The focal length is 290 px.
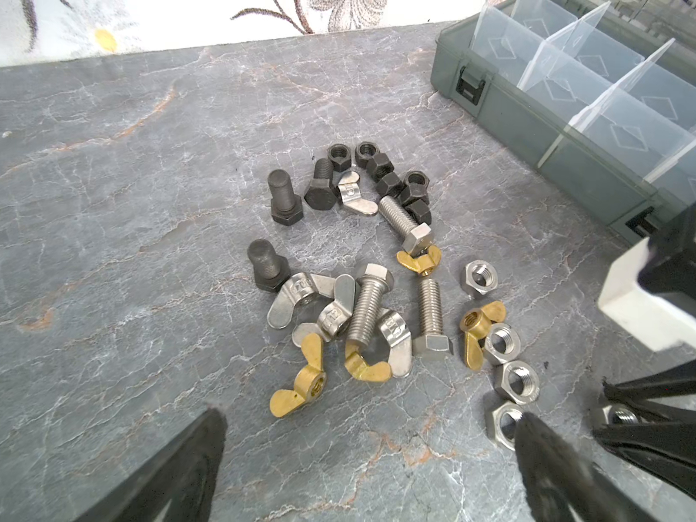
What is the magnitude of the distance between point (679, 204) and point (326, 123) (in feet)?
0.949

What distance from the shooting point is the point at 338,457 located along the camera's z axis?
17.4 centimetres

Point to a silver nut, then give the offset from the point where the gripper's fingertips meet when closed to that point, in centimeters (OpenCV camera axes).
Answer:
[505, 421], offset (9.4, 4.6, 8.5)

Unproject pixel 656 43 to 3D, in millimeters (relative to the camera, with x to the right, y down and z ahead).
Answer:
(322, -212, 276)

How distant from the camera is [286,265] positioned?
0.214 meters

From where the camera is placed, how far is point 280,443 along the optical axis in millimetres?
177

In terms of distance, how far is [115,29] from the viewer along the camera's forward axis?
345 mm

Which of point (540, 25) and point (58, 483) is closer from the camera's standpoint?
point (58, 483)

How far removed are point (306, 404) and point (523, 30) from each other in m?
0.354

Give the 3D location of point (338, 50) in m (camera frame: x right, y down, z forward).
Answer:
(-0.010, -0.230, 0.340)

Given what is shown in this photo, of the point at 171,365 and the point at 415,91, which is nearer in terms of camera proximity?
the point at 171,365

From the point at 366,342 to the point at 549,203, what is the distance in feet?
0.681

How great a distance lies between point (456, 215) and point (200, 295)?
20.9 cm

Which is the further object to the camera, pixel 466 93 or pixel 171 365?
pixel 466 93

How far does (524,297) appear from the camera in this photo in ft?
0.701

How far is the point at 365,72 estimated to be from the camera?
0.323 meters

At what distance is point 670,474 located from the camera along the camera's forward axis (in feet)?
0.454

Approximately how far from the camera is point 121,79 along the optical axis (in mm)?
311
